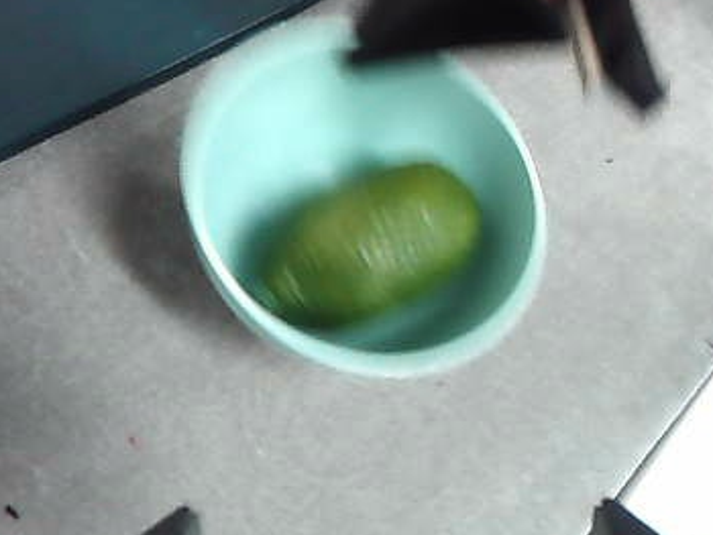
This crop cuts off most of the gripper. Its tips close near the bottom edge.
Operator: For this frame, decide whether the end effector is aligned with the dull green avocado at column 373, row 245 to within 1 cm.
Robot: no
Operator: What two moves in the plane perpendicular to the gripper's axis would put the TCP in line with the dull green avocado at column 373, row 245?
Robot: left 0.4 in, down 1.0 in
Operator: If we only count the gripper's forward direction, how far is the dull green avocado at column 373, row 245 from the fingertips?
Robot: 8.7 in
